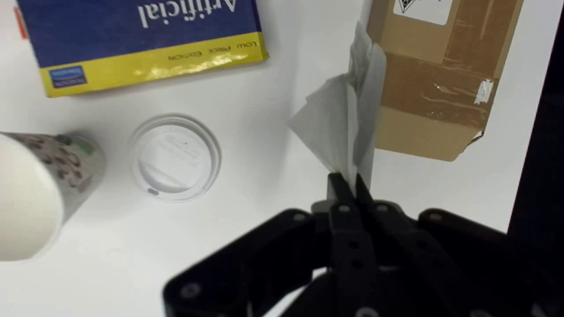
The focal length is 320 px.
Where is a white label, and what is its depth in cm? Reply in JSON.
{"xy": [437, 13], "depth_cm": 29.3}
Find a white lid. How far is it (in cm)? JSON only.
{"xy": [173, 144], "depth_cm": 31.2}
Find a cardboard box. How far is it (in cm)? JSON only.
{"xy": [443, 38], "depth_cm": 29.8}
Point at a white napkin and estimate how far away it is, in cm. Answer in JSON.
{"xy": [333, 122], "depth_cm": 16.6}
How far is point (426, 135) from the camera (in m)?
0.320
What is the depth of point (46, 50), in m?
0.255
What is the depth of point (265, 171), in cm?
35.0
